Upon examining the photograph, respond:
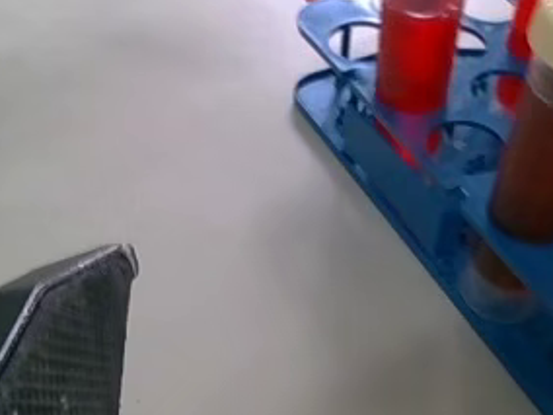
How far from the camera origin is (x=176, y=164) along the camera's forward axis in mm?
320

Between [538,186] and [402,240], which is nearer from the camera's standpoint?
[538,186]

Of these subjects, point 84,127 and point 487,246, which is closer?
point 487,246

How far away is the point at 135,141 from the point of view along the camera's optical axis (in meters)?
0.328

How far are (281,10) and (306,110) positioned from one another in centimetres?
8.4

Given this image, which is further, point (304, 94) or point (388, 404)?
point (304, 94)

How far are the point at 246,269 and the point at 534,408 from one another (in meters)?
0.112

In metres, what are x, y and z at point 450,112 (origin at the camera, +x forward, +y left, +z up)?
(0.279, -0.064, 0.035)

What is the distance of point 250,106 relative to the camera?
348 millimetres

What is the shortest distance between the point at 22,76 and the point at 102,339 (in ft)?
0.939

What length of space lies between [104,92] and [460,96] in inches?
6.24

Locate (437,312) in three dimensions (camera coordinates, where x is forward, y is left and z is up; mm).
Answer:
(279, -59, -39)

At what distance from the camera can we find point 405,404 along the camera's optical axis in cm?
25.2

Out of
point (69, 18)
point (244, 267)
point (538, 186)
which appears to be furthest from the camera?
point (69, 18)

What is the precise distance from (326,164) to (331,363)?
0.096 metres

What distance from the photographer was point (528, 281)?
22.0cm

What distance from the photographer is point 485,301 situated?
26.0 centimetres

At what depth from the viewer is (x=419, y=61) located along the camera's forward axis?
26.4cm

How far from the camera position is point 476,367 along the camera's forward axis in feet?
0.864

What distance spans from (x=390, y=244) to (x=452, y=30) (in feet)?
0.283

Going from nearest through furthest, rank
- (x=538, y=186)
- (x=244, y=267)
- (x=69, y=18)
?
(x=538, y=186), (x=244, y=267), (x=69, y=18)

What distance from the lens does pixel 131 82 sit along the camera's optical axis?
0.353 m

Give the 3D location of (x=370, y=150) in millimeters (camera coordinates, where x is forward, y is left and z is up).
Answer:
(297, -37, 22)
